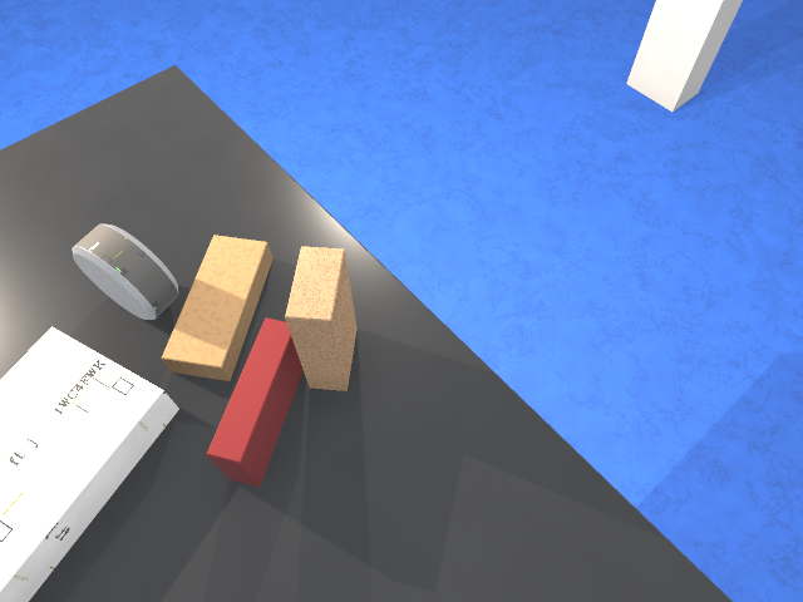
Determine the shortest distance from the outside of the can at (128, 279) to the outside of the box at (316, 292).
12 centimetres

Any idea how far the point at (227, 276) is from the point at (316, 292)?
15 centimetres

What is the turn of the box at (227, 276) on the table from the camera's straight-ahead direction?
11 degrees

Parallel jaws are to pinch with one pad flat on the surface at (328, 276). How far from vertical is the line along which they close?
0 degrees

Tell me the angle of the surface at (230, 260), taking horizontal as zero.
0 degrees

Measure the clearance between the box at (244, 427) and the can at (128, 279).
9 centimetres

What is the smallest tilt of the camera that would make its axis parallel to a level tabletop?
58 degrees

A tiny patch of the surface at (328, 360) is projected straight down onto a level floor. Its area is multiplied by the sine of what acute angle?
0 degrees

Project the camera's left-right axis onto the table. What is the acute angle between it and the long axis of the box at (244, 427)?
76 degrees

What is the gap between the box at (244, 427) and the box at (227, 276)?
3 centimetres

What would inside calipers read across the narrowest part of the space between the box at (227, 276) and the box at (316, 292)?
6 centimetres

